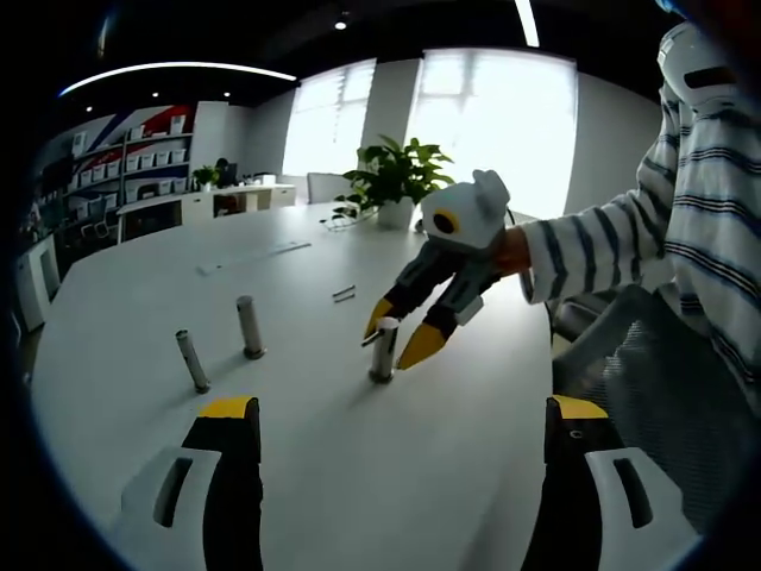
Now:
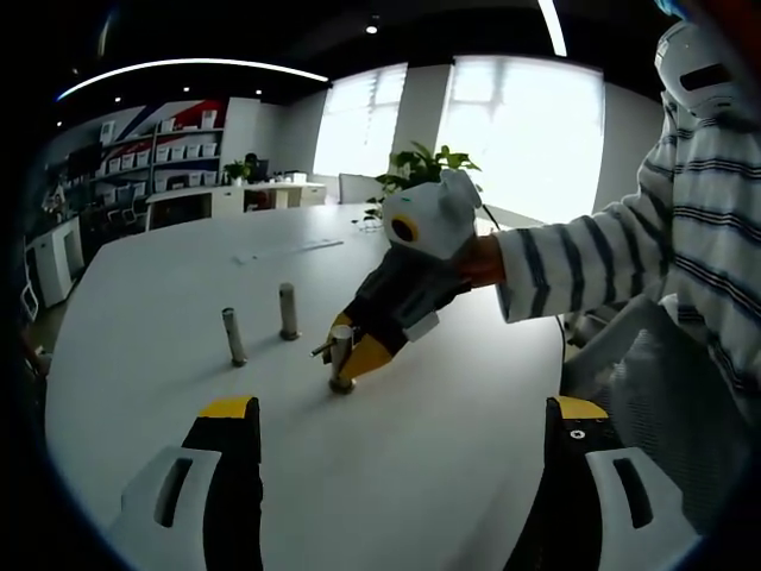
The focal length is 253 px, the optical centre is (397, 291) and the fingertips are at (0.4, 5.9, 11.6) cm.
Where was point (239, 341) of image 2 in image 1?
[199, 365]
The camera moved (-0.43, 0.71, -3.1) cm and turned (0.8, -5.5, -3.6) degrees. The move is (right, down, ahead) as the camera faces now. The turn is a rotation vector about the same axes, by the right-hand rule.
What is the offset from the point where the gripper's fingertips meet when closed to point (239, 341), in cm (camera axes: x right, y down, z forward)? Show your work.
Same point in image 1: (199, 365)
Lens distortion: too large to triangulate
Depth ~ 21.2 cm
Right of the camera ~ -15.7 cm
Down from the camera ~ 5.0 cm
From the fingertips = (right, down, depth) - fingertips = (-15.7, 5.0, 21.2) - (0.4, 5.9, 11.6) = (-16.1, -0.9, 9.6) cm
Between the fingers? no
